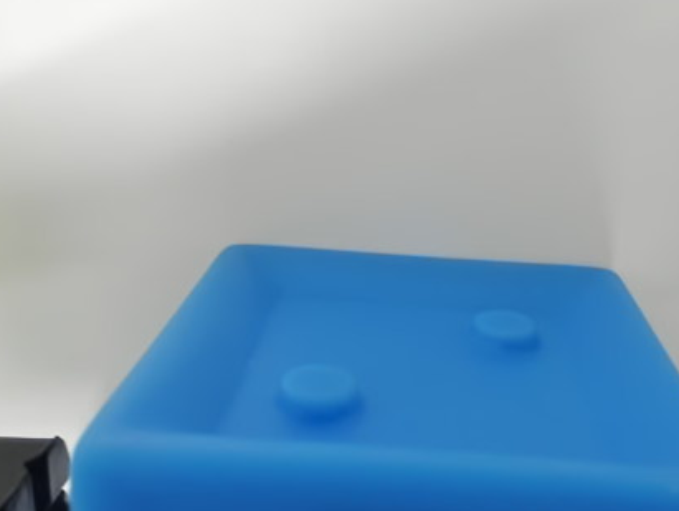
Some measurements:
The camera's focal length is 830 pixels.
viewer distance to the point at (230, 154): 4.4 inches
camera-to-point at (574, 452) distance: 2.7 inches
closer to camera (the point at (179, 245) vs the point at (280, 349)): the point at (280, 349)
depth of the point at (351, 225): 4.4 inches
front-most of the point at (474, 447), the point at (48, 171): the point at (474, 447)
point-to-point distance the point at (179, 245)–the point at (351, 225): 0.9 inches
